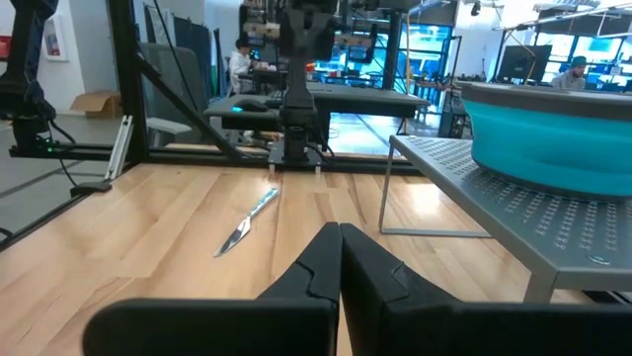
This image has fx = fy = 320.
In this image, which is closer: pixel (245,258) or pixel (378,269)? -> pixel (378,269)
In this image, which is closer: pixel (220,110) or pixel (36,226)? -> pixel (36,226)
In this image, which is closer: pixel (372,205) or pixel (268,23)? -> pixel (268,23)
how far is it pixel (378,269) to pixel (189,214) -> roughly 50.7 cm
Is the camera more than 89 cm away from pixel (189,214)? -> no
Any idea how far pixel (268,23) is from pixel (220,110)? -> roughly 71.7 cm
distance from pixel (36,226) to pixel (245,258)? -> roughly 31.2 cm
